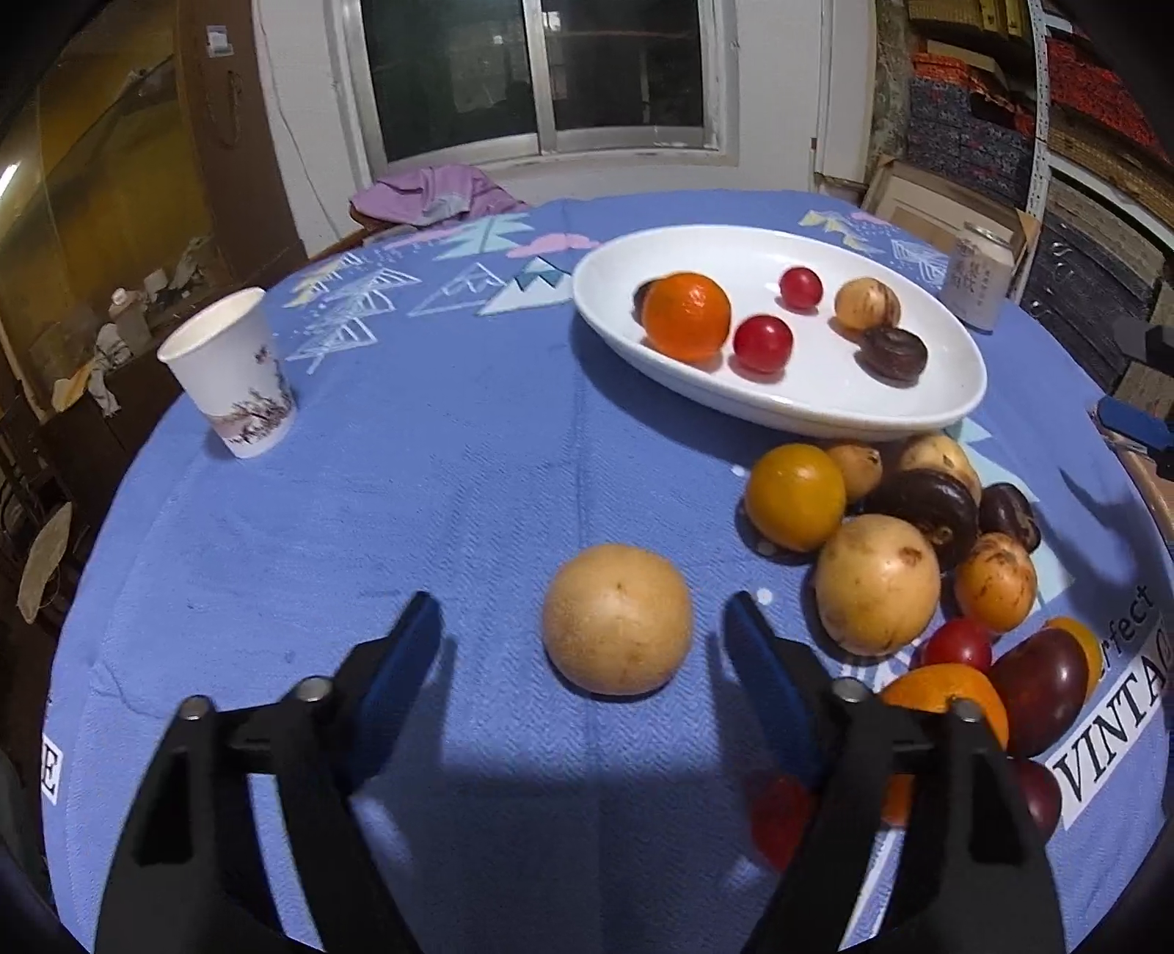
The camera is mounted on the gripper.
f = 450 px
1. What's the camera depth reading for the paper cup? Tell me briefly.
That's 18.1 cm.
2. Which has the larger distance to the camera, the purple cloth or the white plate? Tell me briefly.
I'd go with the purple cloth.
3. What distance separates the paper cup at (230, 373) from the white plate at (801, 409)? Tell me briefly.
About 26.9 cm.
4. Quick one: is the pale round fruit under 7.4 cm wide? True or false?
true
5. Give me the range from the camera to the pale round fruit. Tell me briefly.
10.7 cm from the camera.
